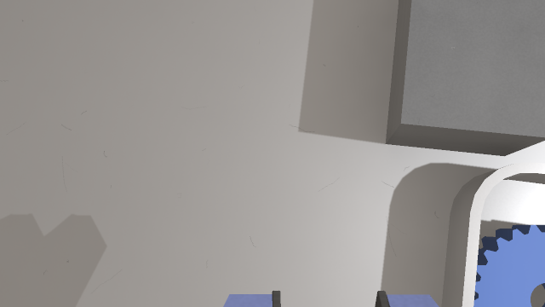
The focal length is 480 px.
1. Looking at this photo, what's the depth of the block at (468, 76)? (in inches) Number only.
6.8
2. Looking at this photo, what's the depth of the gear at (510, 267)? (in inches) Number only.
7.2
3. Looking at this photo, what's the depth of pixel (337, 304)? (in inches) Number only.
8.2
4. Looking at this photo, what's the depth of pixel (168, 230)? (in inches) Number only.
8.7
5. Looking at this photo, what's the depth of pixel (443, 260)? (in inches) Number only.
8.1
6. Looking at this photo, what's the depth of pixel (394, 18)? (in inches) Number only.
8.9
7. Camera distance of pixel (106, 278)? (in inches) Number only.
8.7
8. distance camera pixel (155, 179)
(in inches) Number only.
8.9
